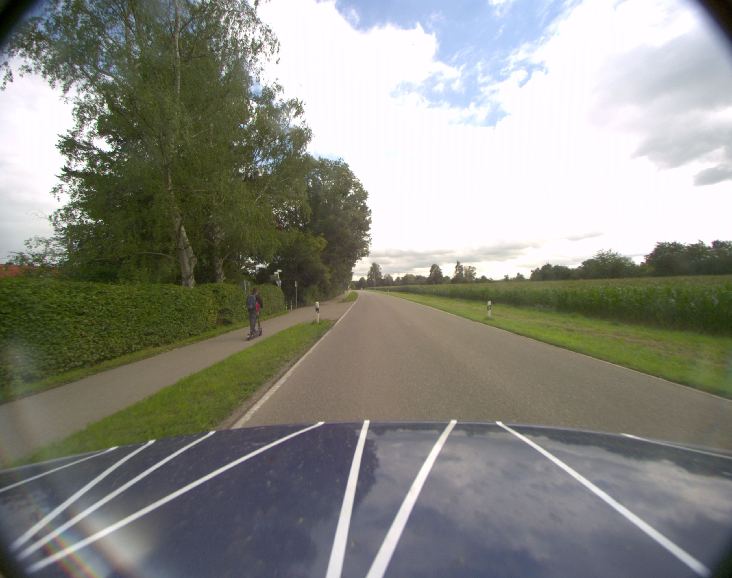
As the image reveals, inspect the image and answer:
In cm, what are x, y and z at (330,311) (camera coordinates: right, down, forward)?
(-292, 156, 2051)

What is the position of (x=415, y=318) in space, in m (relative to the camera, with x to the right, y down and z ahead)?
(2.49, 1.37, 13.40)

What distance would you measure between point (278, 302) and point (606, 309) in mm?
20467

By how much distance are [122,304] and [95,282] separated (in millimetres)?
19090

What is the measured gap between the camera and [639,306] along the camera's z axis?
1122 centimetres

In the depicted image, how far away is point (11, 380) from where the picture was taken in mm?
5183

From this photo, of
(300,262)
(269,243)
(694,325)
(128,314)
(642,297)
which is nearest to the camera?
(128,314)

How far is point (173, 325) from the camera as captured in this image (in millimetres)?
9689

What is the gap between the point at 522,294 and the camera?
2004cm

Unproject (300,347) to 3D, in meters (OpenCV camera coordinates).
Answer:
(-1.95, 1.62, 7.47)

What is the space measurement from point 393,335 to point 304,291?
2136cm

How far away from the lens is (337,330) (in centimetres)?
1077

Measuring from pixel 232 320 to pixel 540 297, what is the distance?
1969 centimetres

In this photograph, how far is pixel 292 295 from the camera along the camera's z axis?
94.9 ft

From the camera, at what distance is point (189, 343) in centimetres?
1005

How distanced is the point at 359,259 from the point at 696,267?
75.0 metres

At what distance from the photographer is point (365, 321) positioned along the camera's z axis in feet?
42.9

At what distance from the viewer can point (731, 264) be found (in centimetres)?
4967

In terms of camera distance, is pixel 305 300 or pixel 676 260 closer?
pixel 305 300

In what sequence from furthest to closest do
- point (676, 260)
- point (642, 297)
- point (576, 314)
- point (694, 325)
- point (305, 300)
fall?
point (676, 260)
point (305, 300)
point (576, 314)
point (642, 297)
point (694, 325)

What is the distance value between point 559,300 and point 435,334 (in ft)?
40.4

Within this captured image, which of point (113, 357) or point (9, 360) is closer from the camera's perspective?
point (9, 360)

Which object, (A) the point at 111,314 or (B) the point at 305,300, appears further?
(B) the point at 305,300
